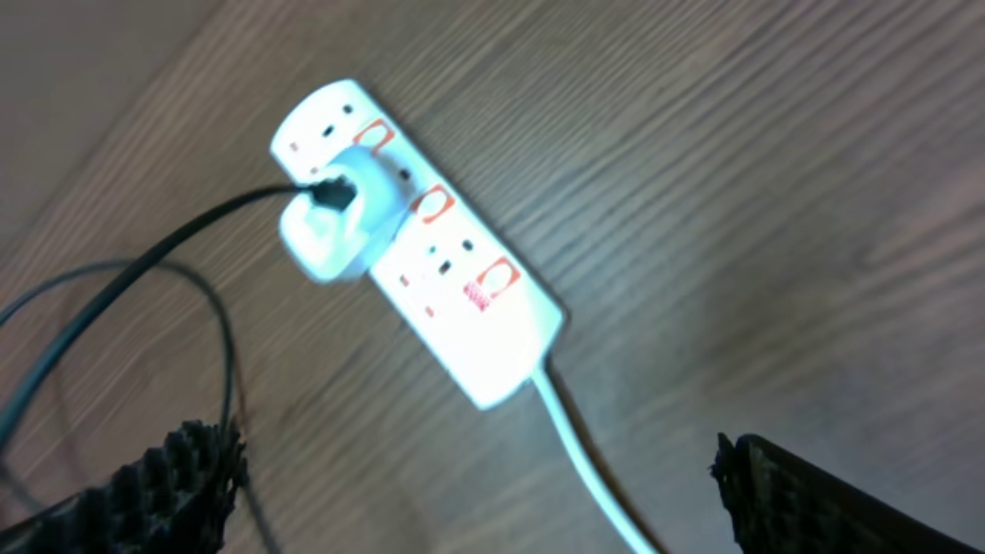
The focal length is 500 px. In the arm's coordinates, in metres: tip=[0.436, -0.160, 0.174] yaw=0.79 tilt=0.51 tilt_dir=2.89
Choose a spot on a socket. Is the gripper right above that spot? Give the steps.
Socket: at (477, 307)
Going straight down, the gripper lands at: (582, 341)
Gap right in the picture ≈ -0.053 m
Gap up in the picture ≈ 0.019 m
Picture right, in the arm's axes = (cos(yaw), sin(yaw)) = (cos(0.79), sin(0.79)) = (0.704, 0.710)
Picture up, in the arm's axes = (-sin(yaw), cos(yaw)) = (-0.710, 0.704)
Move = gap right × picture right + gap up × picture up = -0.053 × (0.704, 0.710) + 0.019 × (-0.710, 0.704) = (-0.051, -0.024) m
New position = tip + move = (0.436, -0.160) + (-0.051, -0.024) = (0.385, -0.184) m
Length of the move = √((-0.051)² + (-0.024)²) = 0.056 m
Lined up (within 0.02 m)? 0.056 ≥ 0.02, so no
